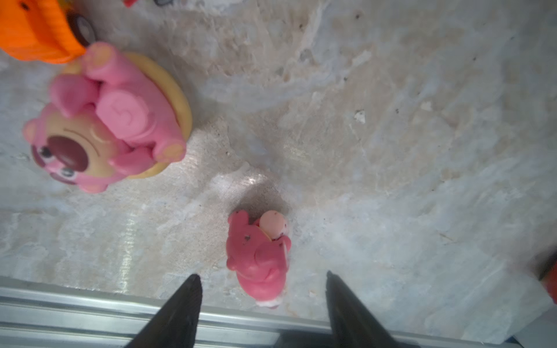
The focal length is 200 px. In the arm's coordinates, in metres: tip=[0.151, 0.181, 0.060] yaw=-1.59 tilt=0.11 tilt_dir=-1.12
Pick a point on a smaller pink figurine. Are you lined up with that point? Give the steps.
Smaller pink figurine: at (259, 250)
Going straight down, the gripper lands at: (259, 263)
Offset right in the picture ≈ 0.000 m
Offset up in the picture ≈ 0.005 m
Picture right, in the arm's axes = (cos(yaw), sin(yaw)) = (cos(-1.59), sin(-1.59)) = (-0.019, -1.000)
Picture up, in the arm's axes = (-sin(yaw), cos(yaw)) = (1.000, -0.019)
Move = offset right * picture right + offset up * picture up = 0.000 * (-0.019, -1.000) + 0.005 * (1.000, -0.019) = (0.005, 0.000) m
New position = tip + move = (0.151, 0.181) + (0.005, 0.000) = (0.156, 0.181) m
Distance to move = sqrt(0.005^2 + 0.000^2) = 0.005 m
Lined up (within 0.02 m)? 0.005 < 0.02, so yes
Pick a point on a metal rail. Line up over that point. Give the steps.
Metal rail: at (90, 301)
Going straight down, the gripper lands at: (259, 263)
Offset right in the picture ≈ -0.132 m
Offset up in the picture ≈ -0.068 m
Picture right, in the arm's axes = (cos(yaw), sin(yaw)) = (cos(-1.59), sin(-1.59)) = (-0.019, -1.000)
Picture up, in the arm's axes = (-sin(yaw), cos(yaw)) = (1.000, -0.019)
Move = offset right * picture right + offset up * picture up = -0.132 * (-0.019, -1.000) + (-0.068) * (1.000, -0.019) = (-0.065, 0.133) m
New position = tip + move = (0.151, 0.181) + (-0.065, 0.133) = (0.086, 0.314) m
Distance to move = sqrt((-0.065)^2 + 0.133^2) = 0.148 m
Lined up to begin with (within 0.02 m)? 0.148 >= 0.02, so no
